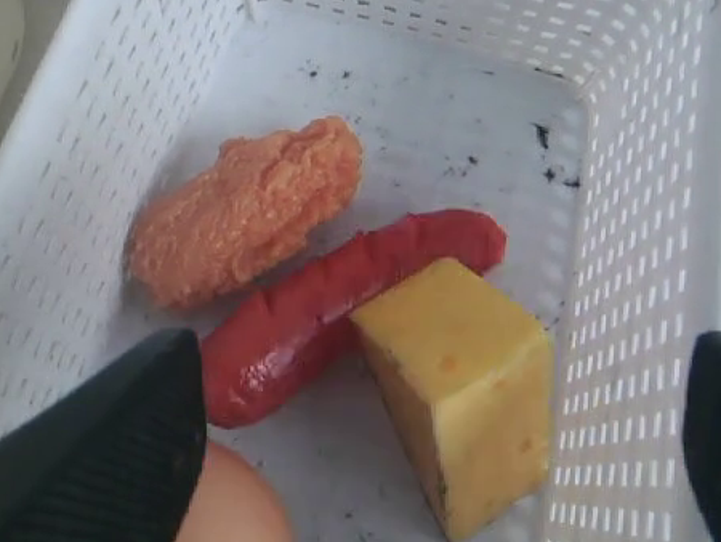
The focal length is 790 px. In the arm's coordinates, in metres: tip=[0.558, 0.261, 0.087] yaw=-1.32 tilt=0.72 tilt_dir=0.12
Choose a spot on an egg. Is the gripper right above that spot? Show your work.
Egg: pixel (229, 526)
Going straight down, the gripper lands at: (412, 410)
Gap right in the image ≈ -0.038 m
Gap up in the image ≈ -0.023 m
Image right, in the arm's axes = (cos(yaw), sin(yaw)) = (cos(-1.32), sin(-1.32)) = (0.248, -0.969)
Image up, in the arm's axes = (-sin(yaw), cos(yaw)) = (0.969, 0.248)
Move = gap right · image right + gap up · image up = -0.038 · (0.248, -0.969) + (-0.023) · (0.969, 0.248) = (-0.032, 0.031) m
New position = tip + move = (0.558, 0.261) + (-0.032, 0.031) = (0.526, 0.292) m
Length of the move = √((-0.032)² + 0.031²) = 0.045 m
Lined up (within 0.02 m)? 0.045 ≥ 0.02, so no
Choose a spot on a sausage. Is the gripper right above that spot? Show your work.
Sausage: pixel (342, 297)
Going straight down, the gripper lands at: (412, 410)
Gap right in the image ≈ -0.017 m
Gap up in the image ≈ 0.030 m
Image right, in the arm's axes = (cos(yaw), sin(yaw)) = (cos(-1.32), sin(-1.32)) = (0.248, -0.969)
Image up, in the arm's axes = (-sin(yaw), cos(yaw)) = (0.969, 0.248)
Move = gap right · image right + gap up · image up = -0.017 · (0.248, -0.969) + 0.030 · (0.969, 0.248) = (0.025, 0.024) m
New position = tip + move = (0.558, 0.261) + (0.025, 0.024) = (0.583, 0.285) m
Length of the move = √(0.025² + 0.024²) = 0.035 m
Lined up (within 0.02 m)? 0.035 ≥ 0.02, so no
